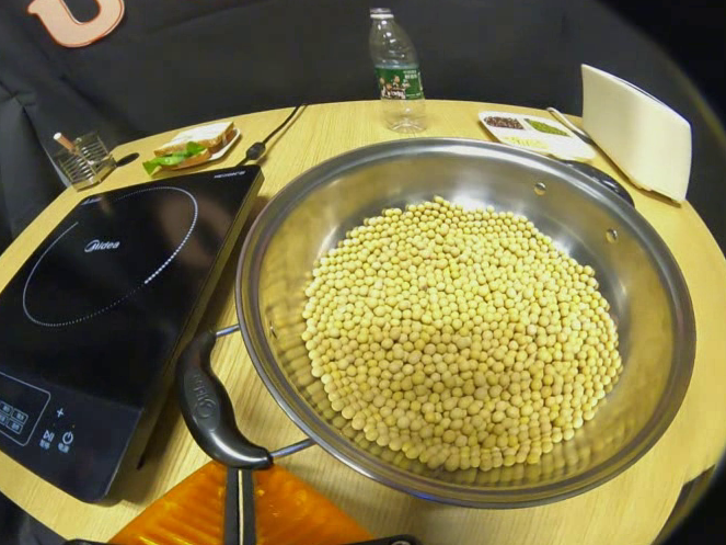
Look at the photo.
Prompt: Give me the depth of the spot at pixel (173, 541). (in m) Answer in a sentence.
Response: Its depth is about 0.059 m.

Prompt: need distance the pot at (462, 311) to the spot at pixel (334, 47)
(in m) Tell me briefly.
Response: Around 0.662 m, point to point.

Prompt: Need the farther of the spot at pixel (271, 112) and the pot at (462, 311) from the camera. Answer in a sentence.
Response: The spot at pixel (271, 112) is farther.

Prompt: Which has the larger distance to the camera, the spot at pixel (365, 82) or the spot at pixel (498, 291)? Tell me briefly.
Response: The spot at pixel (365, 82), by depth.

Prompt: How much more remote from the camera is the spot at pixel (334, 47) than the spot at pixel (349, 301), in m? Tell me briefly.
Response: Approximately 0.350 m.

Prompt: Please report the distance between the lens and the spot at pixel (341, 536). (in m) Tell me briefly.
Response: 0.076 m or so.

